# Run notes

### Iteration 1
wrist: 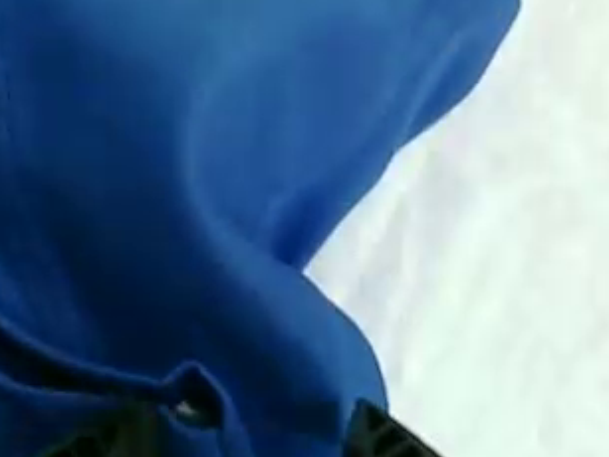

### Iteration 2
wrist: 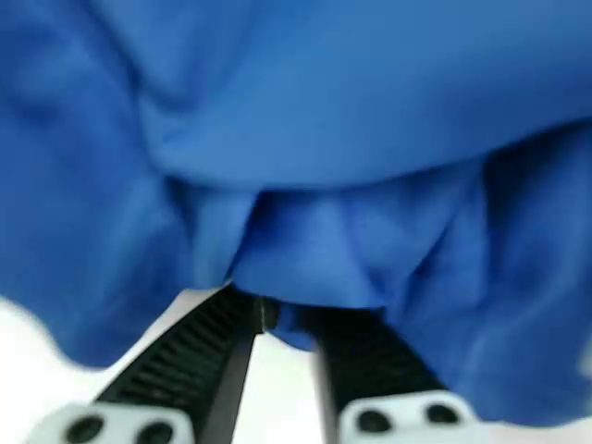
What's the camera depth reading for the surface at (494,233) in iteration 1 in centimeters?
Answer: 18.1 cm
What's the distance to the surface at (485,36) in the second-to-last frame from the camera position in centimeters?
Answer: 15.3 cm
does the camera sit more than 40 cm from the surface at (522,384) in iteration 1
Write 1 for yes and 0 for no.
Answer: 0
